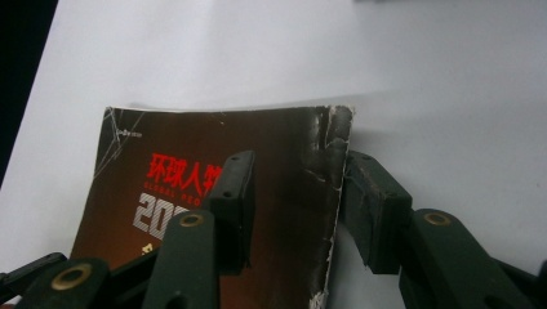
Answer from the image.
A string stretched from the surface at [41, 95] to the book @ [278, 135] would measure 43.7 cm.
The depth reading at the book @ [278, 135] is 11.8 cm.
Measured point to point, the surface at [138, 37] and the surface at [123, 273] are 25.6 cm apart.
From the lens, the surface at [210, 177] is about 15.2 cm away.
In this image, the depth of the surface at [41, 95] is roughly 39.5 cm.
